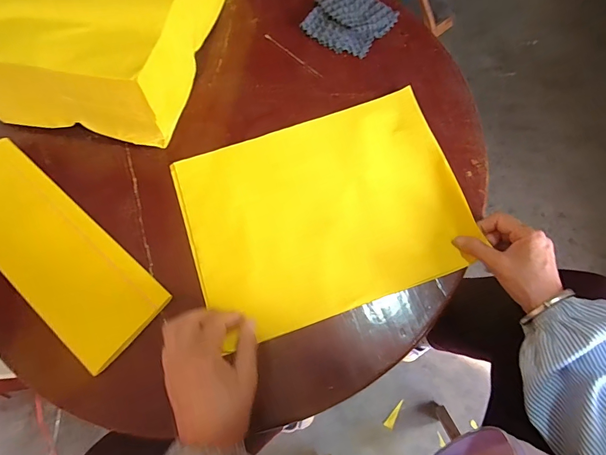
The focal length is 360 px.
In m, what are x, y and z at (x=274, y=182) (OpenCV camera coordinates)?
(-0.039, -0.062, 0.504)

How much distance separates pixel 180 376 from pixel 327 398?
173 mm

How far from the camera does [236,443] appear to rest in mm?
325

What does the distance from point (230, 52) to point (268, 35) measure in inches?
2.65

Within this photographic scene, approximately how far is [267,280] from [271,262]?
24mm

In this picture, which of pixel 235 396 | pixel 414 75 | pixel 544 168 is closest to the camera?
pixel 235 396

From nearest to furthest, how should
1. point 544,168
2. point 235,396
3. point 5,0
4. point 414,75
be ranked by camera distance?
point 235,396
point 5,0
point 414,75
point 544,168

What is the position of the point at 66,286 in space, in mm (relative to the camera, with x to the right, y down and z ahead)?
(-289, 72, 459)

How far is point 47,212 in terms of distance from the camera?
494mm

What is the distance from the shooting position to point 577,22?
4.227 ft

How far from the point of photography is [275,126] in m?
0.55

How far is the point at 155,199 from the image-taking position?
50.4 centimetres

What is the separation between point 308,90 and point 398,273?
1.011 ft

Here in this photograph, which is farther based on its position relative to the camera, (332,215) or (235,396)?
(332,215)

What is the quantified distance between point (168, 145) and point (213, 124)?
0.237 ft

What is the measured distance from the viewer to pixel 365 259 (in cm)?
46.6

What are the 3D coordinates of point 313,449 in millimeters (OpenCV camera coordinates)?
(25, 512, 833)

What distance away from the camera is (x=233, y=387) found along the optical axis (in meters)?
0.34

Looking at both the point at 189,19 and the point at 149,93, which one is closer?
the point at 149,93

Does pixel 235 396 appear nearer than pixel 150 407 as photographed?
Yes

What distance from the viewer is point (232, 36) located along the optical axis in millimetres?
593

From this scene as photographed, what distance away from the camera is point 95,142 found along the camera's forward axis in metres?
0.54

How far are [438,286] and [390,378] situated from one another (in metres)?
0.54
